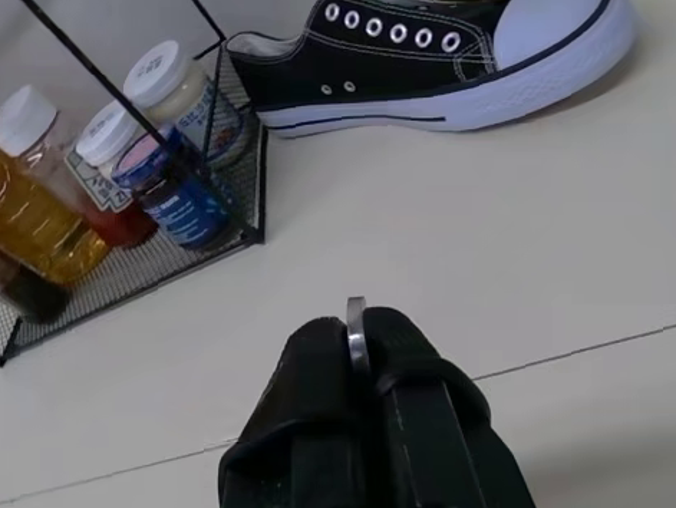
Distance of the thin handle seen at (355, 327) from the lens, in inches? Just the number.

3.4

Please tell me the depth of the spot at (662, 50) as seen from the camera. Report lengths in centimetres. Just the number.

32.1

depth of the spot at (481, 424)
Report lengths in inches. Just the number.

2.8

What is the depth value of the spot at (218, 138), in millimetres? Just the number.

440

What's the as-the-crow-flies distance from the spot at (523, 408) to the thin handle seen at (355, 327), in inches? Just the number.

7.0

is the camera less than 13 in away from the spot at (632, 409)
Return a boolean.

True

